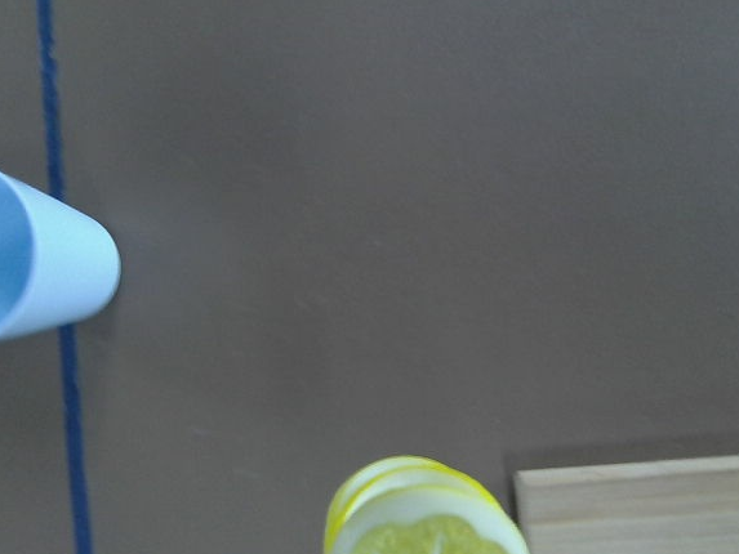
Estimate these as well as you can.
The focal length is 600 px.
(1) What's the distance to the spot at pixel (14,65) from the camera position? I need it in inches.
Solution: 13.3 in
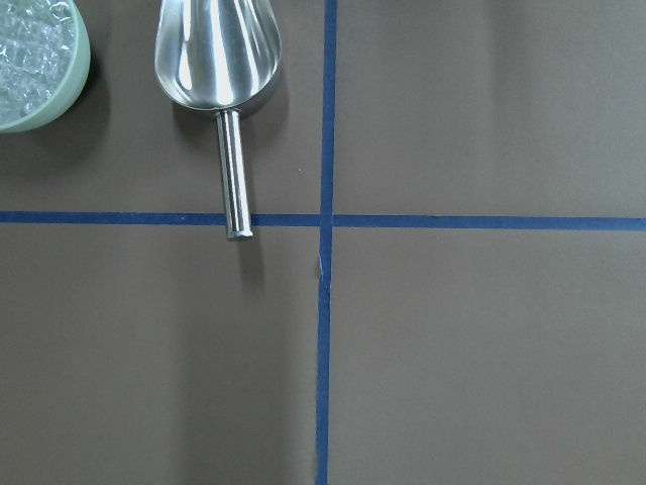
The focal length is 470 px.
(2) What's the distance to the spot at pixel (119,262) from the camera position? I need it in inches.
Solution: 15.2 in
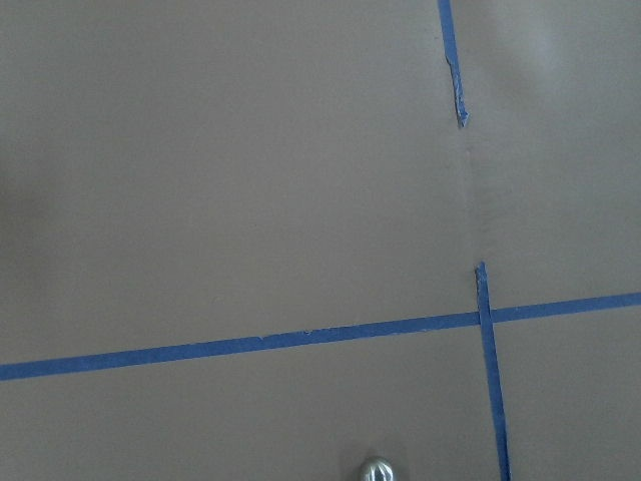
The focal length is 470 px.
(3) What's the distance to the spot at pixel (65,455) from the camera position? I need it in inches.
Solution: 11.7 in
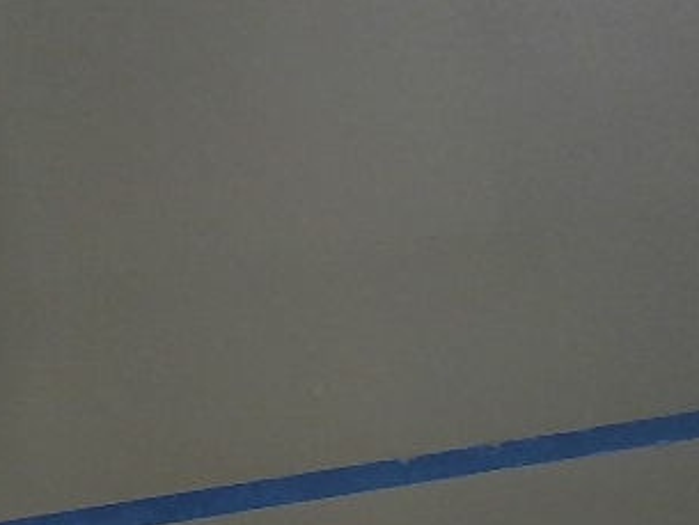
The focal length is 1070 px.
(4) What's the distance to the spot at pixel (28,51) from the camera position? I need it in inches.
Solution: 14.9 in
